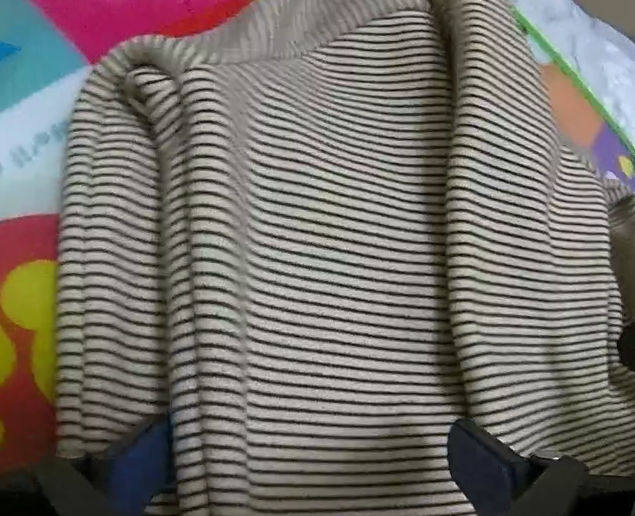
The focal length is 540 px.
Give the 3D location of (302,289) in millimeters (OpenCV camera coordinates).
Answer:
(-4, 9, 150)

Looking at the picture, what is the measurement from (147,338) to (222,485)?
4.6 cm

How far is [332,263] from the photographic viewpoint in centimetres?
15.6

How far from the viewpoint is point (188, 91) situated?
0.496 ft

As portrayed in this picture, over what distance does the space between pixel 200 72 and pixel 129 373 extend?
9.0 cm

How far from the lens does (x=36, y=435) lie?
0.409ft

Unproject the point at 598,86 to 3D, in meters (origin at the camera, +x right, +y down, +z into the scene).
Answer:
(0.240, -0.150, 0.403)

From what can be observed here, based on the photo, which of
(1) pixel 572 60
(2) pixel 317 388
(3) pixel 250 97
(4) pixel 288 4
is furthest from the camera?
(1) pixel 572 60

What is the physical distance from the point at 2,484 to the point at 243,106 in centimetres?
12.4

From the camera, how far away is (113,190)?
0.496ft

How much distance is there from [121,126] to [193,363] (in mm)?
79

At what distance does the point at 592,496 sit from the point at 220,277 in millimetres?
102

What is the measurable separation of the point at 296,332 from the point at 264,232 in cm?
2.9

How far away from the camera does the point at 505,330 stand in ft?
0.54

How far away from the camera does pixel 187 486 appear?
11.5 cm

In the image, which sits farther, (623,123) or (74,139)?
(623,123)

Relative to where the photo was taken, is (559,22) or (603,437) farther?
(559,22)

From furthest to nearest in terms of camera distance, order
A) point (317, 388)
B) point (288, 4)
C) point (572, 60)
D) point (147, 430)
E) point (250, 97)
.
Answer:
point (572, 60) → point (288, 4) → point (250, 97) → point (317, 388) → point (147, 430)

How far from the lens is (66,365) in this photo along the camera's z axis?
0.425ft

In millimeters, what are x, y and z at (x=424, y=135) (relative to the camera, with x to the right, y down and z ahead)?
(40, -46, 195)

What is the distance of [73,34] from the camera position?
0.18m

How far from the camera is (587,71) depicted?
40.2cm

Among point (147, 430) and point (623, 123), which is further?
point (623, 123)
